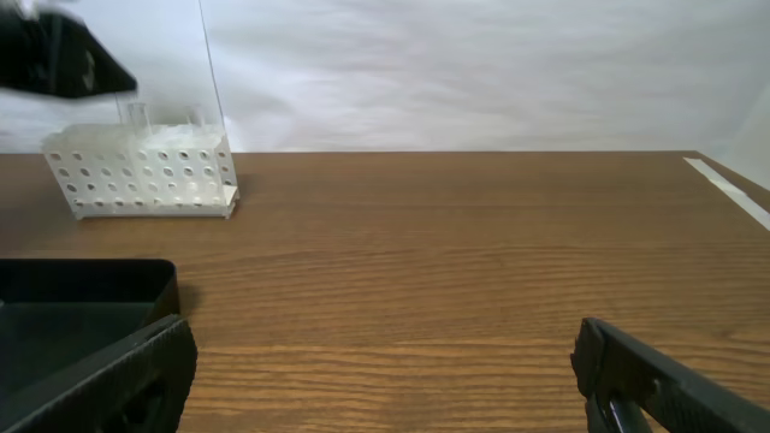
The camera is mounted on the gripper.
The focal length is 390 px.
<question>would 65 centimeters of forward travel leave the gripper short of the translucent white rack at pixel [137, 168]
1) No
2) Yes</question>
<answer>1) No</answer>
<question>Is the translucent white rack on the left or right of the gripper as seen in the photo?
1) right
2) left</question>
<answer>2) left</answer>
